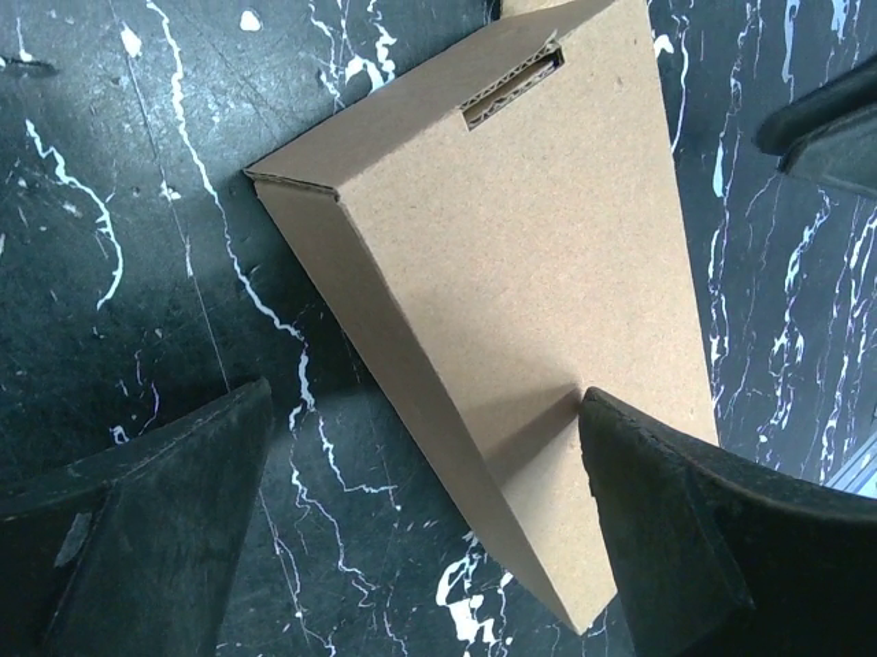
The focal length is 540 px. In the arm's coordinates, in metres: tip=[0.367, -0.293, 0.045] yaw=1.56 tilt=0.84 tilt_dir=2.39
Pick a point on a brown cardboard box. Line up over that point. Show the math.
Brown cardboard box: at (483, 226)
Spot straight below the gripper: (422, 400)
Offset right in the picture ≈ -0.004 m
Offset up in the picture ≈ 0.050 m
Picture right, in the arm's axes = (cos(yaw), sin(yaw)) = (cos(1.56), sin(1.56)) = (0.011, 1.000)
Picture up, in the arm's axes = (-sin(yaw), cos(yaw)) = (-1.000, 0.011)
Move = offset right × picture right + offset up × picture up = -0.004 × (0.011, 1.000) + 0.050 × (-1.000, 0.011) = (-0.050, -0.003) m
New position = tip + move = (0.367, -0.293) + (-0.050, -0.003) = (0.317, -0.296) m
Distance to move = √((-0.050)² + (-0.003)²) = 0.050 m
Lined up already (within 0.02 m)? 0.050 ≥ 0.02, so no
